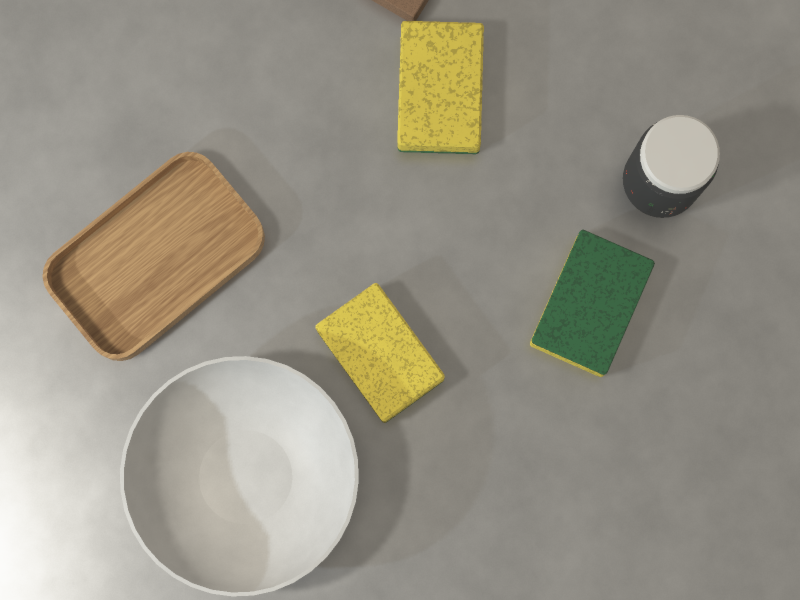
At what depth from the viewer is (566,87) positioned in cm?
140.0

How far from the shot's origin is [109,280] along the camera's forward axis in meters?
1.378

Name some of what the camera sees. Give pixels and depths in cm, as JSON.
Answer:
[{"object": "bowl", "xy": [239, 476], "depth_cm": 135.5}]

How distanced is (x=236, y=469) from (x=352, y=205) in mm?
237

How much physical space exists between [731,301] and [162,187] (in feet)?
1.570

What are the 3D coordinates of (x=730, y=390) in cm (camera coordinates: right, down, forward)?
(26.9, 7.4, 136.5)

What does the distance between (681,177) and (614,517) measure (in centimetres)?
28.2

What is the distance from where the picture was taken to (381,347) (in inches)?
52.89

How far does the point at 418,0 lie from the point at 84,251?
346 millimetres

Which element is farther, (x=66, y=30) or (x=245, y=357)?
(x=66, y=30)

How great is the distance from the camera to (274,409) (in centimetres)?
135.5

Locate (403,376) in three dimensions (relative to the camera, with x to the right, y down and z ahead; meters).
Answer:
(0.003, 0.061, 1.340)

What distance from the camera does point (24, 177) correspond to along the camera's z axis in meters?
1.394

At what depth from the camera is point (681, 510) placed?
4.438ft

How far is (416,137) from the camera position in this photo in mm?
1366

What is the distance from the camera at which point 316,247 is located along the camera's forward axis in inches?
54.48
